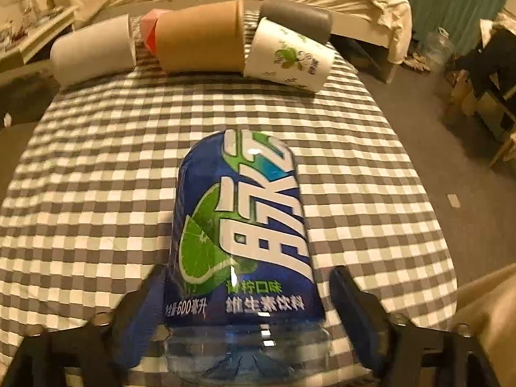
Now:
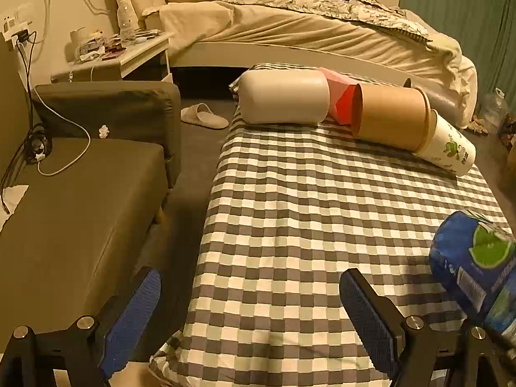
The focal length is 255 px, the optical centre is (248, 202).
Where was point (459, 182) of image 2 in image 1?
[318, 100]
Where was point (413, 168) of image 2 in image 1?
[238, 90]
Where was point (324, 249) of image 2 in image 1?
[74, 201]
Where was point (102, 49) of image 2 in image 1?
[7, 40]
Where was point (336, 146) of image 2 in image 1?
[141, 86]
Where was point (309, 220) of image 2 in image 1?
[71, 173]
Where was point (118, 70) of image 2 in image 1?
[20, 57]
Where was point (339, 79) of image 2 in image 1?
[155, 16]
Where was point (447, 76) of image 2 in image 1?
[374, 10]
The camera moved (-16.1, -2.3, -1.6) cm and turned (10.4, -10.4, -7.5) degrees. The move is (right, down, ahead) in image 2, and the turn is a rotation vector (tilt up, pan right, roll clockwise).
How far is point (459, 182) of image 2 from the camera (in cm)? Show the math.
Match in image 1: (318, 100)
Lens distortion: too large to triangulate
Depth by eye ≈ 26.0 cm
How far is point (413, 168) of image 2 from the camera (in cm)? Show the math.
Match in image 1: (238, 90)
Lens distortion: too large to triangulate
Depth by eye ≈ 27.2 cm
